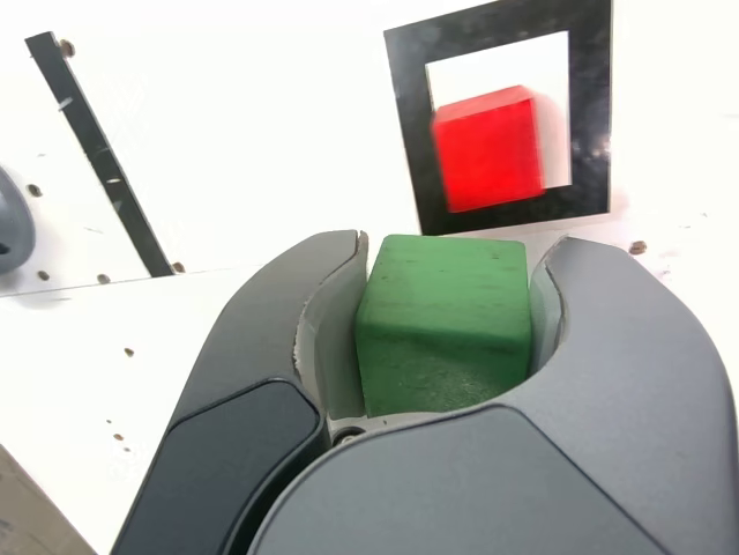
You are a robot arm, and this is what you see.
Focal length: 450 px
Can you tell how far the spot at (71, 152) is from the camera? 27.1 cm
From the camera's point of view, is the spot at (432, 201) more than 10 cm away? yep
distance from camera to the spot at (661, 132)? 20.7 cm
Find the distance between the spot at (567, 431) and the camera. 5.8 cm
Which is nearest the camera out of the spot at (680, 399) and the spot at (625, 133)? the spot at (680, 399)
